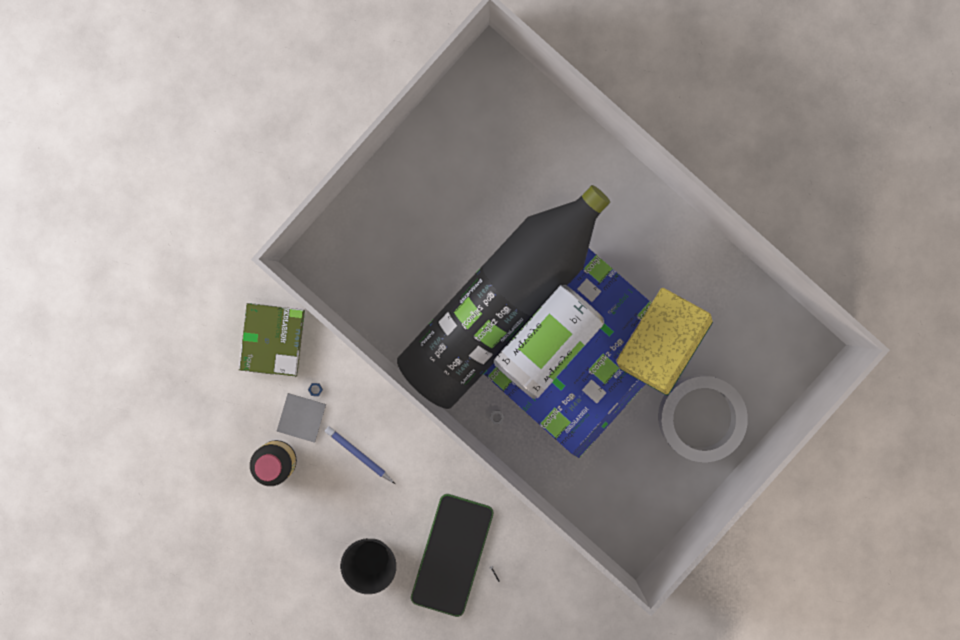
* **real distance the bottle at 273,463 to the sponge at 664,341:** 0.5 m.
* **pixel 491,599 depth from viewpoint:** 2.4 m.
* **3D distance between pixel 382,48 and the cup at 368,566:** 0.6 m.
* **camera depth of the cup at 368,566:** 2.4 m.
* **measured depth of the box at 271,340:** 2.4 m.
* **sensor-to-bottle at 273,463 distance:** 2.3 m.
* **depth at pixel 301,502:** 2.4 m.
